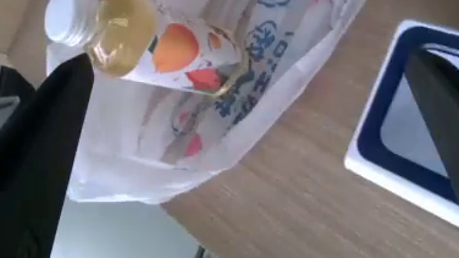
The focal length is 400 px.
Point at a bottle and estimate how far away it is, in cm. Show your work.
Location: (151, 48)
Edge pixels: (128, 79), (161, 5)
Size in the image = sqrt((161 - 128)^2 + (79 - 5)^2) = 81 px
Physical size ≈ 6.1 cm
Depth = focal length * physical size / size in the image = 400 * 6.1 / 81 = 30.1 cm
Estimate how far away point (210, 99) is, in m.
0.409
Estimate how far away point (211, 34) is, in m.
0.341
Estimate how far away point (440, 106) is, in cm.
10.2
